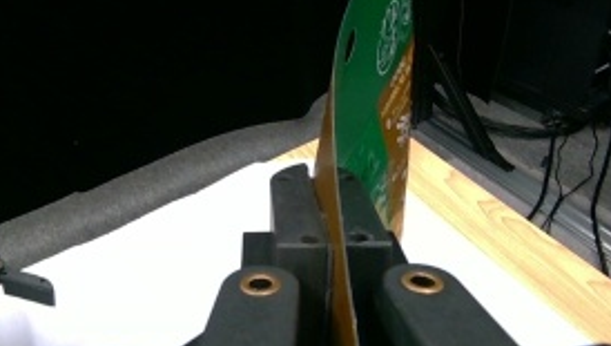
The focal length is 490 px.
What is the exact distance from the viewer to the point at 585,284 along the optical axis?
43.3 cm

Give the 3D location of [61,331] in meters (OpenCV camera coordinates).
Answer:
(-0.214, 0.139, 0.410)

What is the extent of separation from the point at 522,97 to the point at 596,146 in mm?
297

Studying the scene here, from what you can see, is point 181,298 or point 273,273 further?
point 181,298

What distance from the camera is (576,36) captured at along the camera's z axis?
58.75 inches

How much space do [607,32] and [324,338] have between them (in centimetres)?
166.4

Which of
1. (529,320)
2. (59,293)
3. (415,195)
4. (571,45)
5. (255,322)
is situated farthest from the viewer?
(571,45)

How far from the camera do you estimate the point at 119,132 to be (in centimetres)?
139.9

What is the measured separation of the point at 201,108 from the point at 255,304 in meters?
1.497

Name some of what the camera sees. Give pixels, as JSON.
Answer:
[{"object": "packet", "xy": [373, 103]}]

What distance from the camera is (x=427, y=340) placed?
6.0cm

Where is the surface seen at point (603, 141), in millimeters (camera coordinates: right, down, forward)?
(923, -98, 1570)

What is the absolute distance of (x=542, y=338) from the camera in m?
0.381

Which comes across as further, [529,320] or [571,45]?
[571,45]

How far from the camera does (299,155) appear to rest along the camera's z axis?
1.909 ft

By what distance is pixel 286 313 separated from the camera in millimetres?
63

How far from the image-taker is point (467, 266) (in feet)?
1.431

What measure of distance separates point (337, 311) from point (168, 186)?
1.478 m
